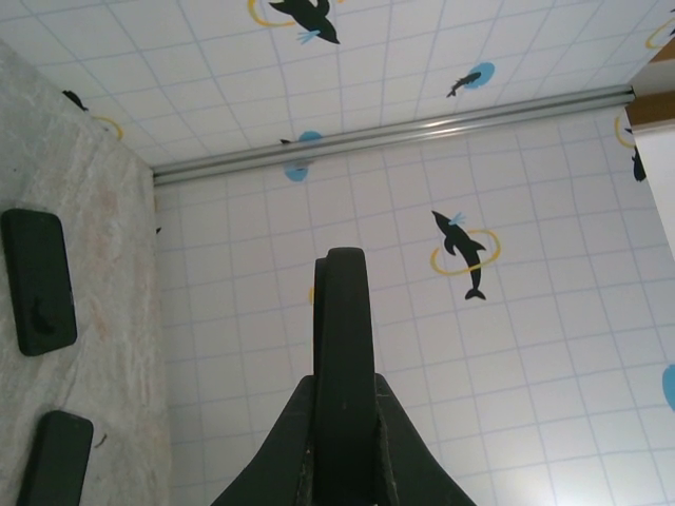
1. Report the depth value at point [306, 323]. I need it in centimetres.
about 76.9 centimetres
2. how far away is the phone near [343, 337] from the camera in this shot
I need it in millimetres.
about 85 millimetres
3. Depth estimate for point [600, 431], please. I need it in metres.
about 0.711 metres
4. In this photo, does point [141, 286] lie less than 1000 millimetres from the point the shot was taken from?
yep
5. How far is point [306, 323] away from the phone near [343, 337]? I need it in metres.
about 0.695 metres
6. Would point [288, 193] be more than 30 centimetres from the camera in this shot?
yep
